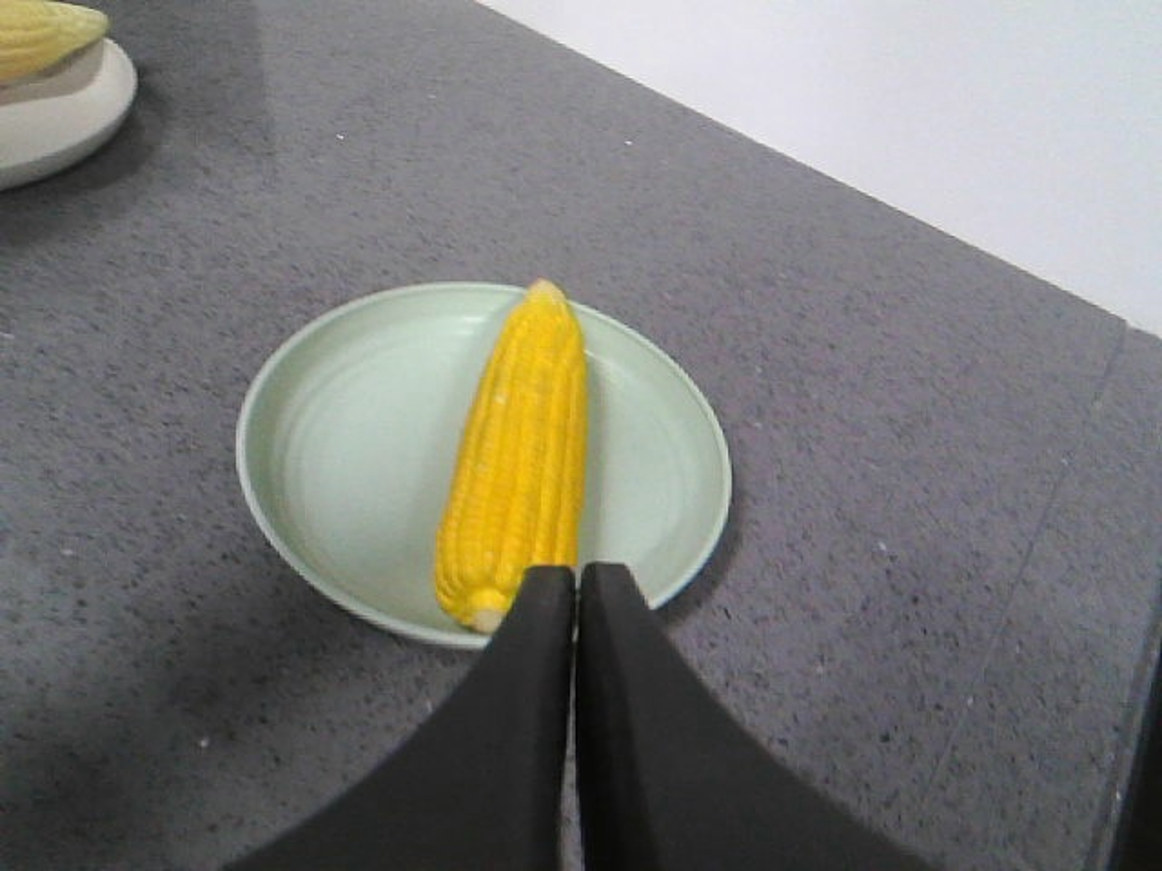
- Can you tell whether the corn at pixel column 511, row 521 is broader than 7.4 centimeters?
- no
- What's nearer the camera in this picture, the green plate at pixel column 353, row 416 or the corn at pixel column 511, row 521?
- the corn
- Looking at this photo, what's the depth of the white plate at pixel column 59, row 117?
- 46.1 centimeters
